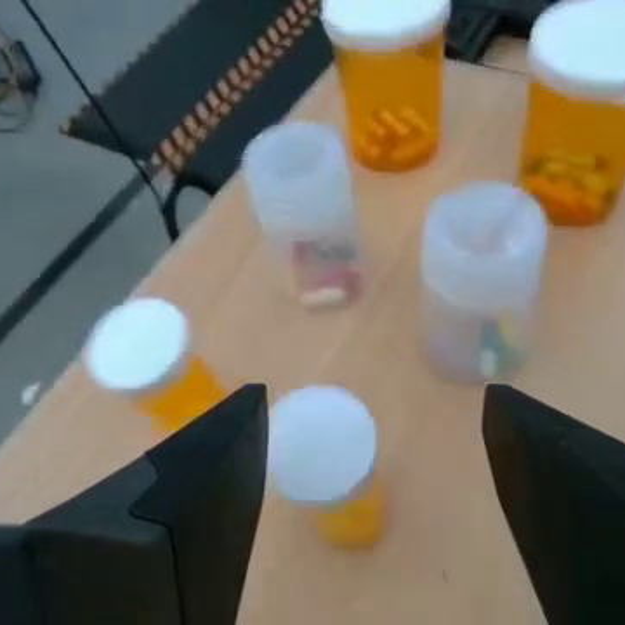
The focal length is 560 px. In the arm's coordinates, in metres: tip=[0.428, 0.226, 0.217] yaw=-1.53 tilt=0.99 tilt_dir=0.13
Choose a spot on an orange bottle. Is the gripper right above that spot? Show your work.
Orange bottle: at (327, 459)
Going straight down, the gripper lands at: (377, 437)
Error right in the picture ≈ -0.011 m
Error up in the picture ≈ -0.004 m
Picture right, in the arm's axes = (cos(yaw), sin(yaw)) = (cos(-1.53), sin(-1.53)) = (0.041, -0.999)
Picture up, in the arm's axes = (-sin(yaw), cos(yaw)) = (0.999, 0.041)
Move = error right × picture right + error up × picture up = -0.011 × (0.041, -0.999) + (-0.004) × (0.999, 0.041) = (-0.004, 0.011) m
Target = tip + move = (0.428, 0.226) + (-0.004, 0.011) = (0.424, 0.237) m
Distance to move = √((-0.004)² + 0.011²) = 0.012 m
Lined up (within 0.02 m)? 0.012 < 0.02, so yes
